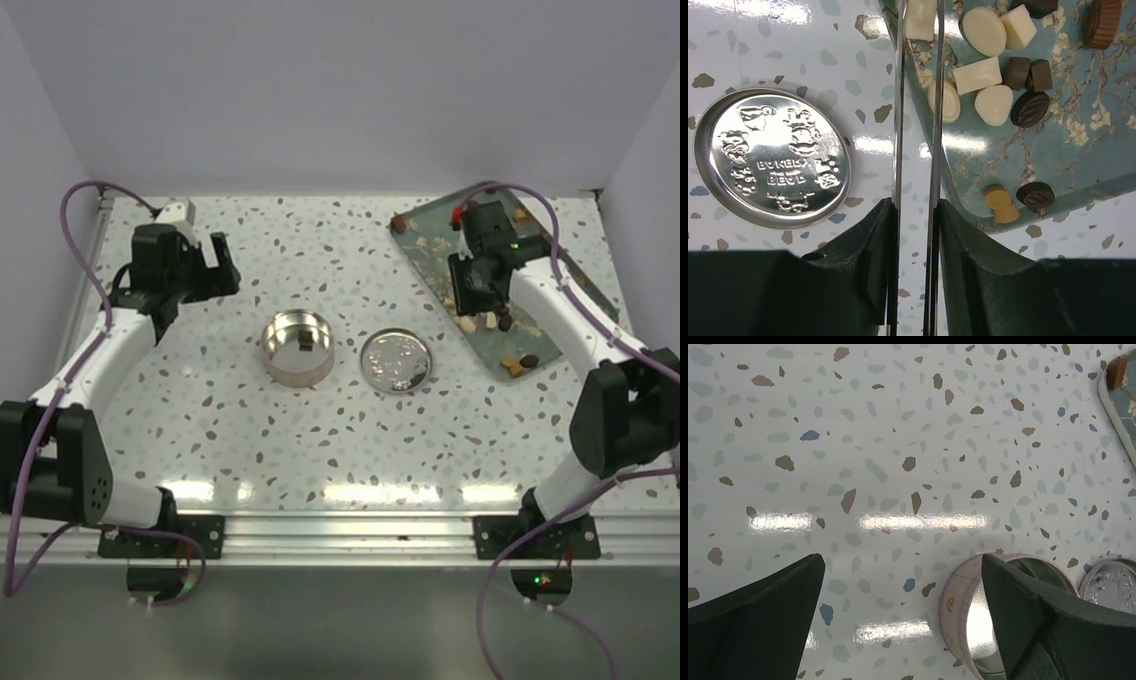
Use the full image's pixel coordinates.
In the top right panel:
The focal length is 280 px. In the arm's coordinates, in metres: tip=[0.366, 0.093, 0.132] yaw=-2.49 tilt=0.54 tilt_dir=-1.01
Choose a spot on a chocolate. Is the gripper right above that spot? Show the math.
Chocolate: at (996, 77)
Where the gripper would land: (909, 148)
Offset right in the picture ≈ 0.070 m
Offset up in the picture ≈ 0.065 m
Picture right, in the arm's axes = (cos(yaw), sin(yaw)) = (cos(-2.49), sin(-2.49)) = (-0.795, -0.606)
Picture up, in the arm's axes = (-sin(yaw), cos(yaw)) = (0.606, -0.795)
Move = offset right * picture right + offset up * picture up = 0.070 * (-0.795, -0.606) + 0.065 * (0.606, -0.795) = (-0.016, -0.094) m
New position = tip + move = (0.366, 0.093) + (-0.016, -0.094) = (0.350, -0.001) m
Length of the move = sqrt((-0.016)^2 + (-0.094)^2) = 0.095 m
Lined up (within 0.02 m)? 0.095 >= 0.02, so no
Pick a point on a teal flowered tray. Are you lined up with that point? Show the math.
Teal flowered tray: at (1067, 161)
Where the gripper would land: (909, 148)
Offset right in the picture ≈ 0.156 m
Offset up in the picture ≈ -0.013 m
Picture right, in the arm's axes = (cos(yaw), sin(yaw)) = (cos(-2.49), sin(-2.49)) = (-0.795, -0.606)
Picture up, in the arm's axes = (-sin(yaw), cos(yaw)) = (0.606, -0.795)
Move = offset right * picture right + offset up * picture up = 0.156 * (-0.795, -0.606) + (-0.013) * (0.606, -0.795) = (-0.132, -0.084) m
New position = tip + move = (0.366, 0.093) + (-0.132, -0.084) = (0.234, 0.009) m
Length of the move = sqrt((-0.132)^2 + (-0.084)^2) = 0.156 m
Lined up (within 0.02 m)? 0.156 >= 0.02, so no
